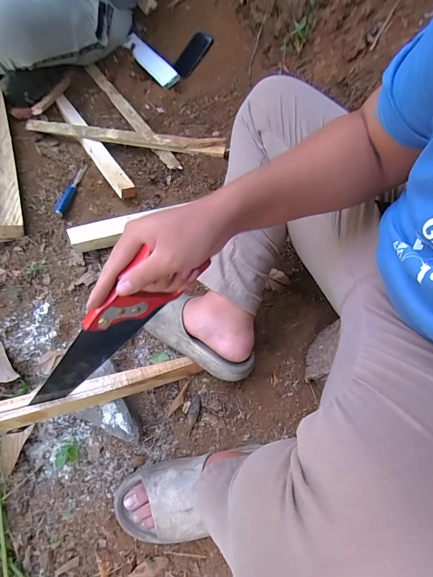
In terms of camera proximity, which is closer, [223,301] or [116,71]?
[223,301]

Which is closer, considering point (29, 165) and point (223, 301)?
point (223, 301)

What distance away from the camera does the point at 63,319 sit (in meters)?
0.666

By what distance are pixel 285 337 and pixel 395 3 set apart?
2.837 ft

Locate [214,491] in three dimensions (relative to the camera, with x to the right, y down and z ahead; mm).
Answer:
(-2, 253, 371)

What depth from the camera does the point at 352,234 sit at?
475 mm

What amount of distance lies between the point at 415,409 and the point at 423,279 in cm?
11.0

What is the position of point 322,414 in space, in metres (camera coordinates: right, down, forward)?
(0.079, 0.094, 0.227)

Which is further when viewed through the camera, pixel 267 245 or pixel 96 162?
pixel 96 162

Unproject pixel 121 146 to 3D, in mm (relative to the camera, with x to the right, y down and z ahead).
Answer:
(-289, -424, 967)

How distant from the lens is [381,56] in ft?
2.734

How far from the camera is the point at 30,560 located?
51.4 cm

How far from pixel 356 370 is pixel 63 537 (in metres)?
0.569

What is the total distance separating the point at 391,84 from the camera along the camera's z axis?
331 millimetres

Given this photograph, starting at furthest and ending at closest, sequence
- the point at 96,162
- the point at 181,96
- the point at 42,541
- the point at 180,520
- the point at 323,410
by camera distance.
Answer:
the point at 181,96 > the point at 96,162 > the point at 42,541 > the point at 180,520 > the point at 323,410

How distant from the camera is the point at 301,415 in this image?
60.7cm

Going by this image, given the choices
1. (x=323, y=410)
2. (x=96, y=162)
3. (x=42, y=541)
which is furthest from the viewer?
(x=96, y=162)

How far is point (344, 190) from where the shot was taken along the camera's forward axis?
387 millimetres

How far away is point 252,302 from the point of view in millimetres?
558

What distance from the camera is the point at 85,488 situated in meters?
0.528

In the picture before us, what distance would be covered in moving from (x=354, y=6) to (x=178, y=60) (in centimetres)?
54.2

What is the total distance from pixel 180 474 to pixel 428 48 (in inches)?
23.54

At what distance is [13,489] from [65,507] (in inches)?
4.42
